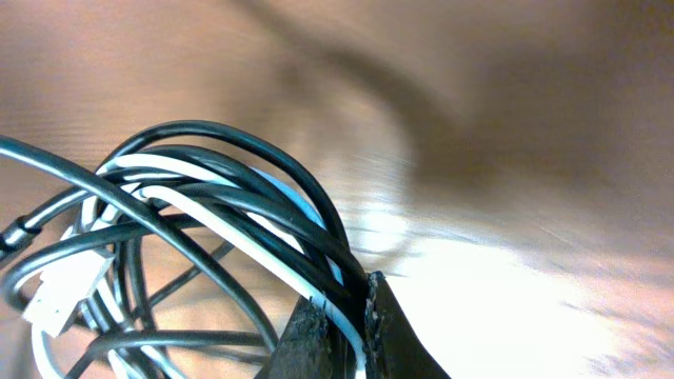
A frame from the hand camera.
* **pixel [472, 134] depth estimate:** 127 mm
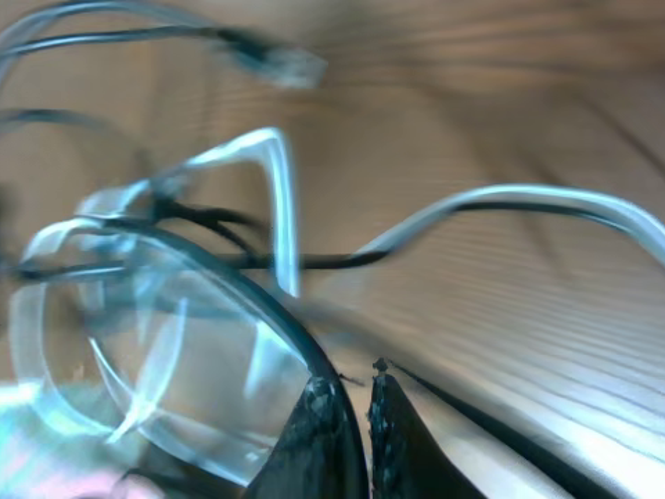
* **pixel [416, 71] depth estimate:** 298 mm
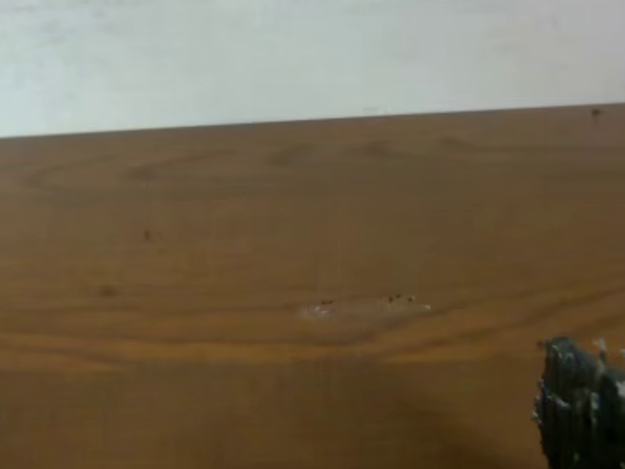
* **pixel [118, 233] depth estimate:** 431 mm
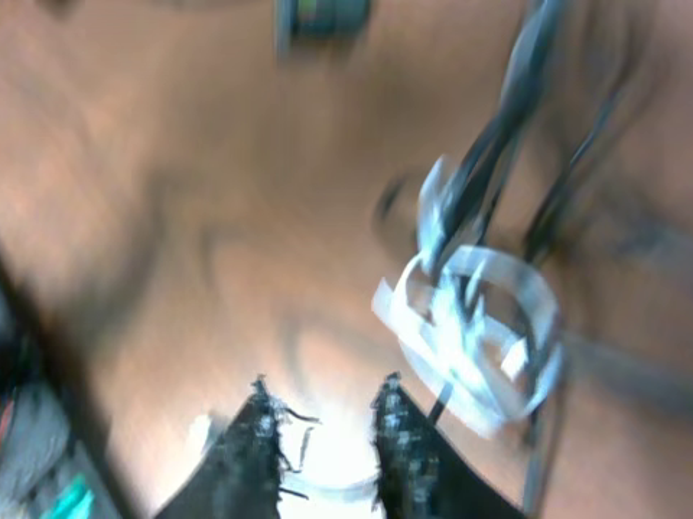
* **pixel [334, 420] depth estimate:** 294 mm
